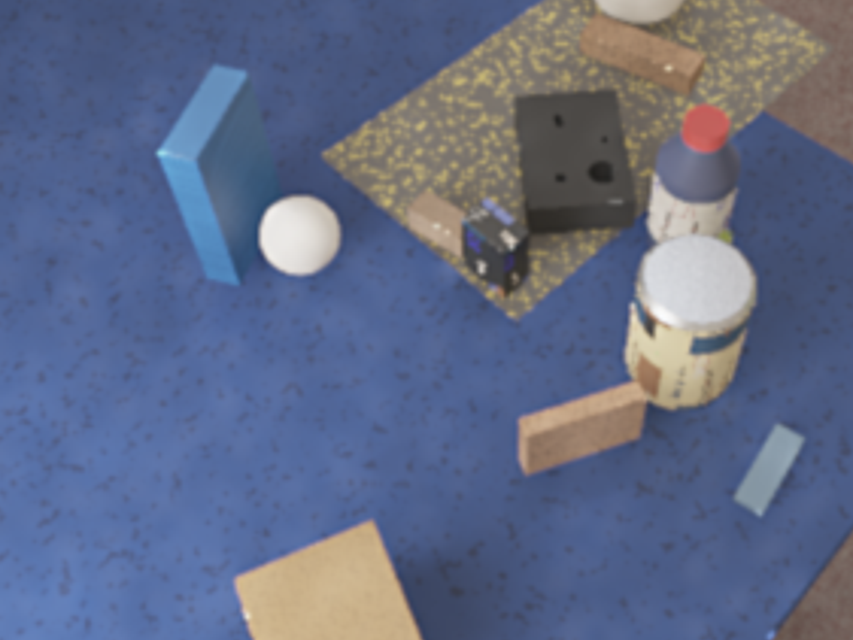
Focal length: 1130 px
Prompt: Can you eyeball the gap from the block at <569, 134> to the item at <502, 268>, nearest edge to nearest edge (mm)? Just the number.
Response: 27

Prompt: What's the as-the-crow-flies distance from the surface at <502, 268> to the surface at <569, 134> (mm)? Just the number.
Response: 140

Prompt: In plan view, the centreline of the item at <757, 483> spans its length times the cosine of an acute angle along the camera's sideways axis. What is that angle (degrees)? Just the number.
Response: 54

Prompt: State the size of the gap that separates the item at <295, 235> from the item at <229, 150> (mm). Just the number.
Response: 9

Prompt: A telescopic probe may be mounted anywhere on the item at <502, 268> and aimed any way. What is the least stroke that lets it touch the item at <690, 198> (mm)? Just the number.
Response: 95

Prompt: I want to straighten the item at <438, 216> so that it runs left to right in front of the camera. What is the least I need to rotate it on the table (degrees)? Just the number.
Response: 38

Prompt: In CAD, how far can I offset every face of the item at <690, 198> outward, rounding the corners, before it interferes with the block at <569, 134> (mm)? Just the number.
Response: 10

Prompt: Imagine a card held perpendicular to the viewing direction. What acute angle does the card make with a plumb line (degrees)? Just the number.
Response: 57

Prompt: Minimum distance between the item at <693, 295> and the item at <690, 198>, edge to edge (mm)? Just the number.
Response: 47

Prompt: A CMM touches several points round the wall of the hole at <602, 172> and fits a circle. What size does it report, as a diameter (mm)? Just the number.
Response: 23

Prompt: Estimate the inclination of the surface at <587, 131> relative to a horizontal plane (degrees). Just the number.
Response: 1

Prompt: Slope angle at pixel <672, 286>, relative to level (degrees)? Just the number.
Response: 0

